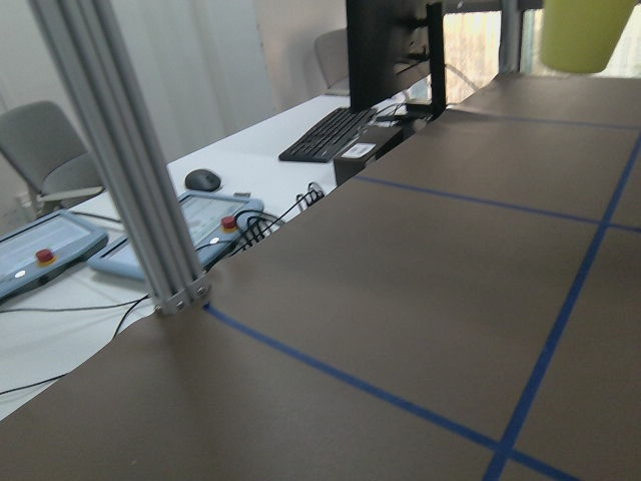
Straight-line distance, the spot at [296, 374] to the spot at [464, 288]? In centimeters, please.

19.1 cm

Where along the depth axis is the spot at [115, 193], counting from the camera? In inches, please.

18.2 in

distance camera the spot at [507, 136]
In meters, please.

0.741 m

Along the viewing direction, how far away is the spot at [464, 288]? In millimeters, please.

474 mm

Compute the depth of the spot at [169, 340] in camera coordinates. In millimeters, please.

475 mm

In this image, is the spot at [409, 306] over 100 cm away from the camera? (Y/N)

N

